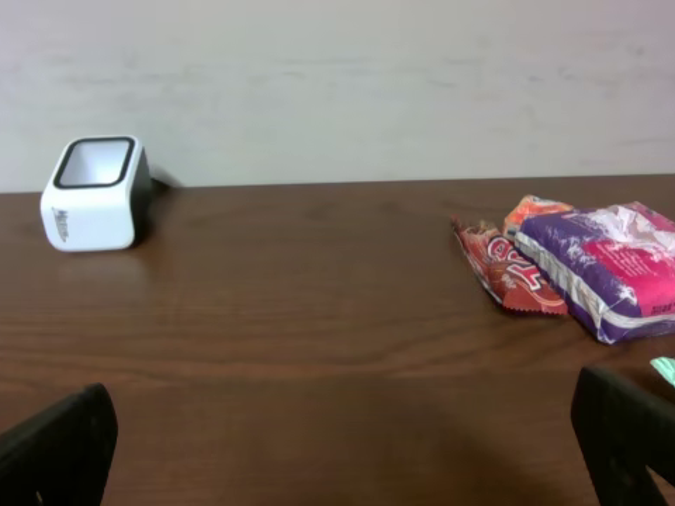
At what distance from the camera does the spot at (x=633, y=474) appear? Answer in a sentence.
The spot at (x=633, y=474) lies at roughly 0.081 meters from the camera.

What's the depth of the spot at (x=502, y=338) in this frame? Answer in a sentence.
The estimated depth of the spot at (x=502, y=338) from the camera is 0.357 meters.

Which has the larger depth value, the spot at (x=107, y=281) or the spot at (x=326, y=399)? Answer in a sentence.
Depth comparison of the spot at (x=107, y=281) and the spot at (x=326, y=399): the farther is the spot at (x=107, y=281).

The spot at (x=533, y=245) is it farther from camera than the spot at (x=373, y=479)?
yes

